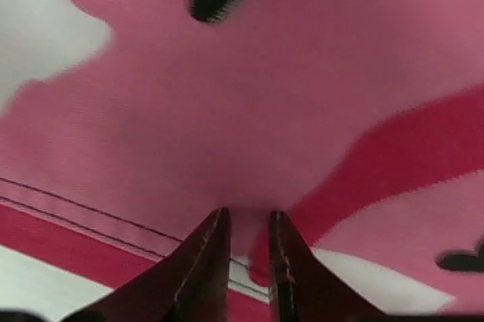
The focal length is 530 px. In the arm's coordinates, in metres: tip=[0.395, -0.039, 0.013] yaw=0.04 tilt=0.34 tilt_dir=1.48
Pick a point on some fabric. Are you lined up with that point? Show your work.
Fabric: at (418, 43)
Spot straight below the gripper: (247, 224)
Offset right in the image ≈ 0.039 m
Offset up in the image ≈ 0.053 m
Image right, in the arm's axes = (cos(yaw), sin(yaw)) = (cos(0.04), sin(0.04)) = (0.999, 0.040)
Image up, in the arm's axes = (-sin(yaw), cos(yaw)) = (-0.040, 0.999)
Move = offset right × image right + offset up × image up = 0.039 × (0.999, 0.040) + 0.053 × (-0.040, 0.999) = (0.037, 0.055) m
New position = tip + move = (0.395, -0.039) + (0.037, 0.055) = (0.432, 0.016) m
Distance to move = √(0.037² + 0.055²) = 0.066 m
Lined up (within 0.02 m)? 0.066 ≥ 0.02, so no
